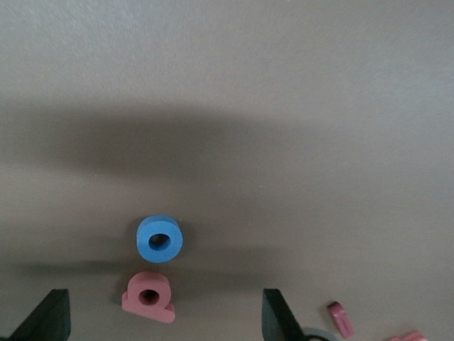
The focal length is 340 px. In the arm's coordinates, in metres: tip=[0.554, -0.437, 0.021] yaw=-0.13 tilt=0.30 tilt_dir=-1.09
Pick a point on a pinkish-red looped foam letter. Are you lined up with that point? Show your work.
Pinkish-red looped foam letter: pixel (150, 297)
Where the gripper would land: (160, 263)
Error right in the image: about -0.007 m
Error up in the image: about -0.021 m
Image right, in the arm's axes = (cos(yaw), sin(yaw)) = (cos(-0.13), sin(-0.13)) = (0.992, -0.130)
Image up, in the arm's axes = (-sin(yaw), cos(yaw)) = (0.130, 0.992)
Move = error right * image right + error up * image up = -0.007 * (0.992, -0.130) + (-0.021) * (0.130, 0.992) = (-0.010, -0.020) m
Target = tip + move = (0.554, -0.437) + (-0.010, -0.020) = (0.544, -0.457) m
Distance to move = sqrt((-0.010)^2 + (-0.020)^2) = 0.022 m
Lined up (within 0.02 m)? 0.022 >= 0.02, so no
